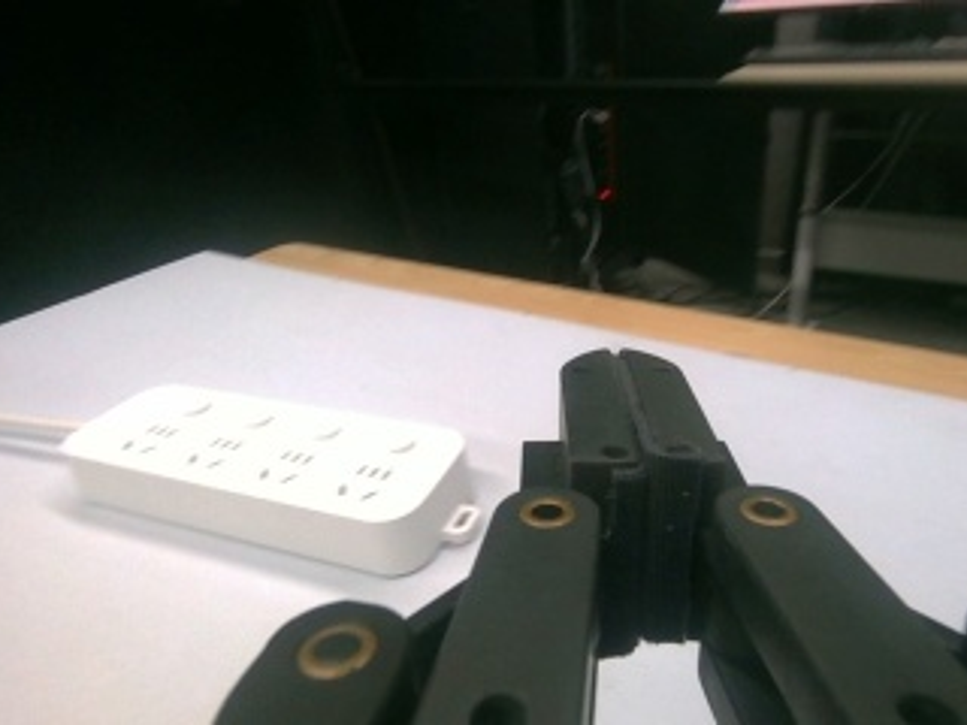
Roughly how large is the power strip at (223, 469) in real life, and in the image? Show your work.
Actual size ≈ 21.4 cm
Endpoints: (64, 443), (479, 512)
Apparent size = sqrt((479 - 64)^2 + (512 - 443)^2) = 421 px
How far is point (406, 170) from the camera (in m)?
1.667
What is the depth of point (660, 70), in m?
2.039
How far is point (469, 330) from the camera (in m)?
0.496
